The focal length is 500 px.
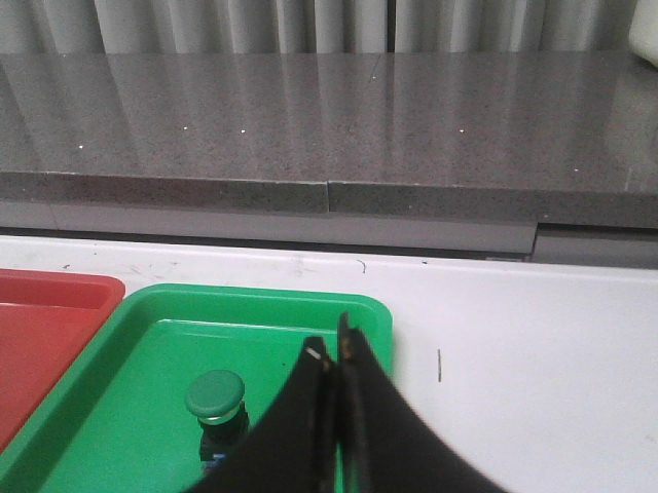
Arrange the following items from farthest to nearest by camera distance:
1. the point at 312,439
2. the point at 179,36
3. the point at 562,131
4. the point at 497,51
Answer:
1. the point at 179,36
2. the point at 497,51
3. the point at 562,131
4. the point at 312,439

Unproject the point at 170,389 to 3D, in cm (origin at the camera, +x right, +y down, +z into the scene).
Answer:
(-13.0, 13.0, 42.5)

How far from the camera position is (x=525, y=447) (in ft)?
1.214

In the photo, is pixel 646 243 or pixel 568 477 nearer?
pixel 568 477

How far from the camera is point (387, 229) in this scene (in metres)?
0.577

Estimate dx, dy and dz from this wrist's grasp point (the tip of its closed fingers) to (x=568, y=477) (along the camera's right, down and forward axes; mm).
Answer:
(163, 134, 233)

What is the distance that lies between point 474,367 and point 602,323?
0.140m

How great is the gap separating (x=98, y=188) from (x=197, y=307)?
220 millimetres

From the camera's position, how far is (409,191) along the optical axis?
536mm

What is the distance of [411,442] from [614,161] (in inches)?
23.00

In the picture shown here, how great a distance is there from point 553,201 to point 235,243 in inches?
14.23

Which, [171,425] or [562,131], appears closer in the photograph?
[171,425]

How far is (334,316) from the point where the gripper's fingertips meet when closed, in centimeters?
36.1

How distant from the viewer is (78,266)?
1.967 feet

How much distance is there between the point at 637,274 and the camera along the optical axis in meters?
0.535

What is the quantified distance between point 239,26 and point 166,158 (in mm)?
605

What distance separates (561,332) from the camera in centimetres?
46.8

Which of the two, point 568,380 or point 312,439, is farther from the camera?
point 568,380

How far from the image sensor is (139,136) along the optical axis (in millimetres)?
698

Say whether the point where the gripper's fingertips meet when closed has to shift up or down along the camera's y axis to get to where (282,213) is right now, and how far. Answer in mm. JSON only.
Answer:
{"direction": "up", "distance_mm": 57}

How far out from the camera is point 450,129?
2.185ft

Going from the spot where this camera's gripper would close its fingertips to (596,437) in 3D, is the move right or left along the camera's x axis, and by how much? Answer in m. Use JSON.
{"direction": "right", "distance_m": 0.195}

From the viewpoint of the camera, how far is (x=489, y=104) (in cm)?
75.2

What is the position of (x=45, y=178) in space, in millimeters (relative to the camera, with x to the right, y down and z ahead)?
(-334, -67, 608)

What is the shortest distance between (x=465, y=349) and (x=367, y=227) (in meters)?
0.184

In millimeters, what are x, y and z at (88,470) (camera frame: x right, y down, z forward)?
(-168, 167, 361)

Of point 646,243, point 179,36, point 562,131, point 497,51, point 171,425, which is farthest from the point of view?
point 179,36
